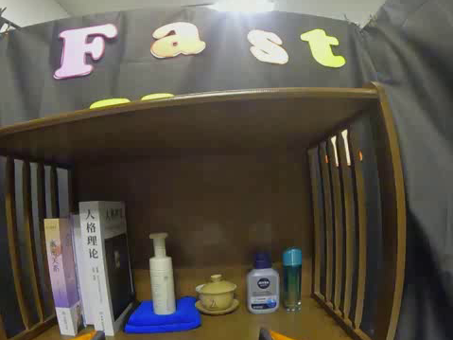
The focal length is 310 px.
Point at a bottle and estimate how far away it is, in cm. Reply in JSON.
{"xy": [262, 277], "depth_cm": 55.9}
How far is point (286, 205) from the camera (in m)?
0.651
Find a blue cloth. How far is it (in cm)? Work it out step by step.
Location: (145, 322)
Endpoints: (127, 319), (198, 312)
Size in pixels = sqrt((198 - 127)^2 + (319 - 312)^2) = 71 px
True size: about 12.8 cm
Distance from the camera = focal length * true size / size in pixels = 310 * 12.8 / 71 = 55.9 cm
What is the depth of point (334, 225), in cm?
49.2
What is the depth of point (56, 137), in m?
0.407
